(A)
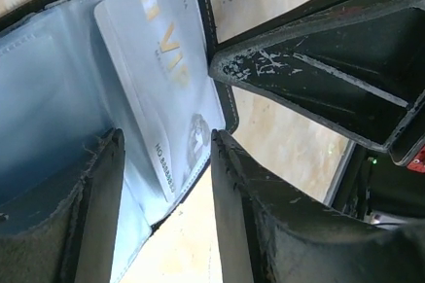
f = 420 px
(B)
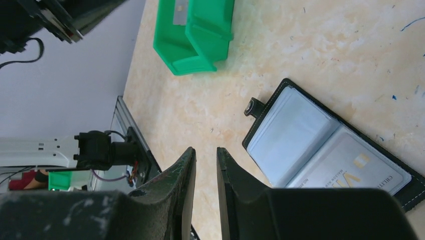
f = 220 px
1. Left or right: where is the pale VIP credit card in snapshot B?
right
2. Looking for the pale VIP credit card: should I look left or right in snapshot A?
left
